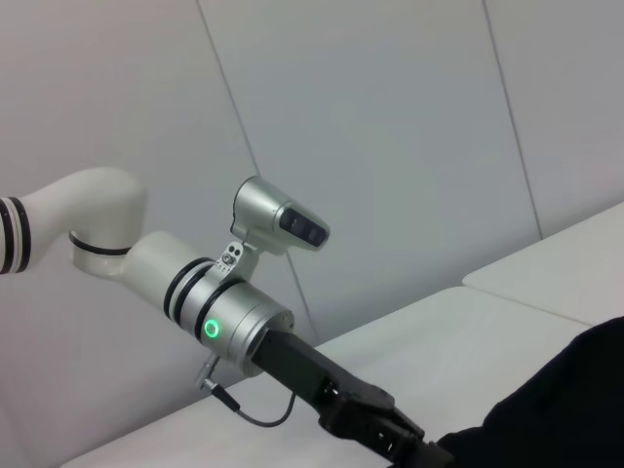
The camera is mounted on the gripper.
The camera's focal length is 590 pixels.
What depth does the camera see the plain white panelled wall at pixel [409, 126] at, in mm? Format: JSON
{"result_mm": 881}
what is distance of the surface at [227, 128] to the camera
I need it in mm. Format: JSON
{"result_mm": 811}
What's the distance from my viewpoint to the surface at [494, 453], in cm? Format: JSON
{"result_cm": 47.2}
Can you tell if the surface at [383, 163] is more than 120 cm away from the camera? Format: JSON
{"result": false}
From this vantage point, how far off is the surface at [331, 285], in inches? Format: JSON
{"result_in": 35.2}
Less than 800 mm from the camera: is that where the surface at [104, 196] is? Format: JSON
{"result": true}
